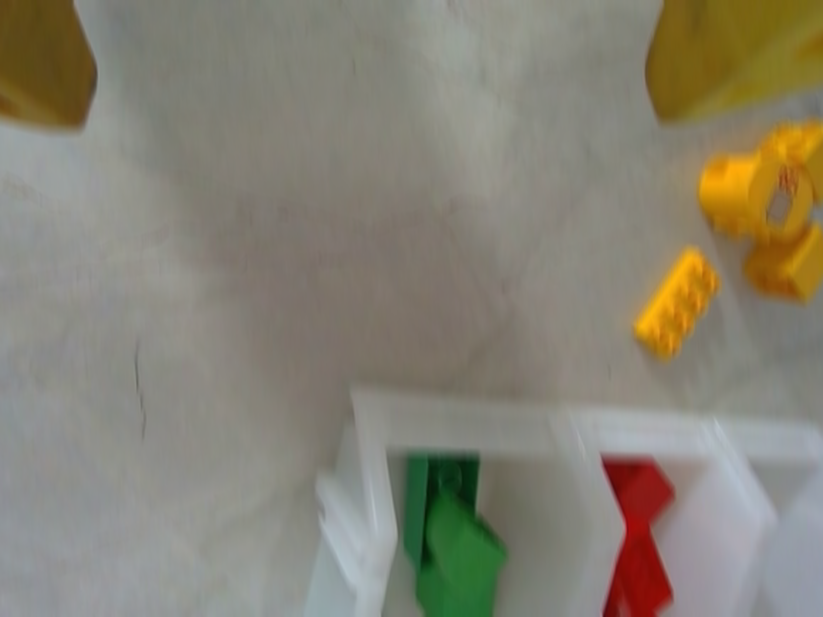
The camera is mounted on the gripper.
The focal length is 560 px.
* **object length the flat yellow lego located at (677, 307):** 6.6 centimetres.
